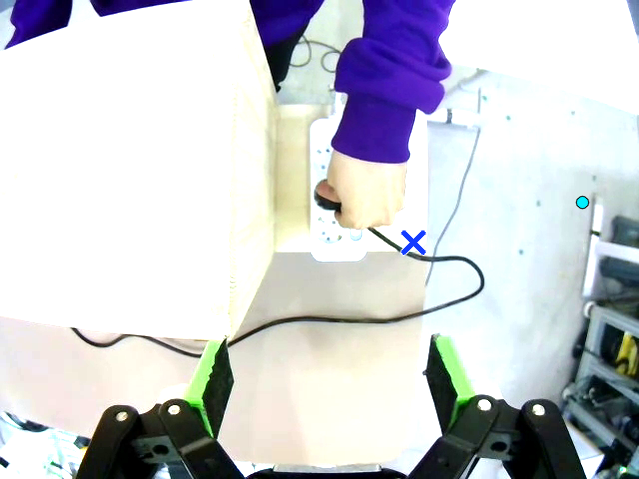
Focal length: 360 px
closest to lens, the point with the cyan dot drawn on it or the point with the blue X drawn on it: point with the blue X drawn on it
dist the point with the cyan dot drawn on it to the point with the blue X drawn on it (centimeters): 155.8
